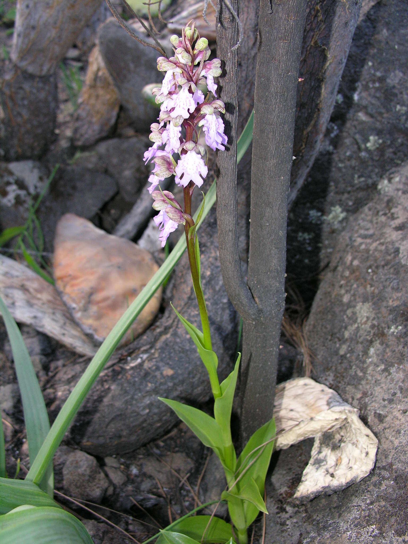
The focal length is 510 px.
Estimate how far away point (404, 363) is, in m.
0.428
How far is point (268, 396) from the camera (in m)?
0.451
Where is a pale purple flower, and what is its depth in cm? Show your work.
Location: (164, 225)
Edge pixels: (162, 209), (164, 246)
Span in the image = √((164 - 162)² + (246 - 209)²) = 37 px
Physical span ≈ 2.5 cm
Distance = focal length · physical span / span in the image = 510 · 2.5 / 37 = 34.5 cm
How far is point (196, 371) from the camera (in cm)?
52.5
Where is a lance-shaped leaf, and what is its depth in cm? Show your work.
Location: (256, 463)
Edge pixels: (247, 524), (272, 417)
Span in the image = √((272 - 247)² + (524 - 417)²) = 110 px
Physical span ≈ 8.9 cm
Distance = focal length · physical span / span in the image = 510 · 8.9 / 110 = 41.3 cm
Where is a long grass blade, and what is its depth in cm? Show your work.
Location: (118, 334)
Edge pixels: (28, 479), (251, 117)
Span in the image = √((251 - 28)² + (479 - 117)²) = 425 px
Physical span ≈ 32.2 cm
Distance = focal length · physical span / span in the image = 510 · 32.2 / 425 = 38.6 cm
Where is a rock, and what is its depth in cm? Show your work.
Location: (157, 365)
Edge pixels: (90, 450), (214, 213)
Span in the image = √((214 - 90)² + (450 - 213)²) = 267 px
Physical span ≈ 27.5 cm
Distance = focal length · physical span / span in the image = 510 · 27.5 / 267 = 52.5 cm
